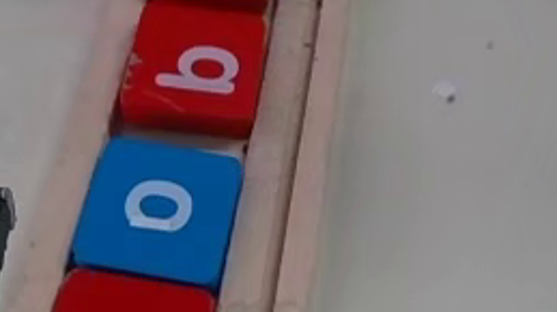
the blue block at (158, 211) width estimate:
31 mm
